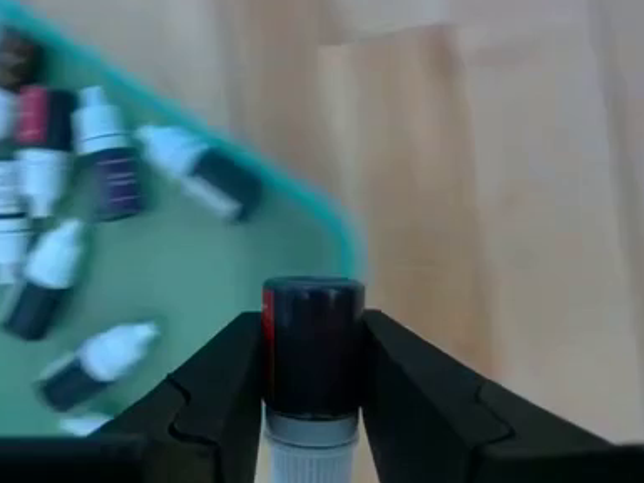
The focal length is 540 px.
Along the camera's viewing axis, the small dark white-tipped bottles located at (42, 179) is 19.0 centimetres out.
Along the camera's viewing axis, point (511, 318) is 18.7 centimetres out.
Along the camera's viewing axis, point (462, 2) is 18.5 centimetres out.
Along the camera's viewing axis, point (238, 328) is 9.4 centimetres out.
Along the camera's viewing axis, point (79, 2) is 20.1 centimetres out.
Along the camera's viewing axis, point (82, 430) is 20.3 centimetres out.
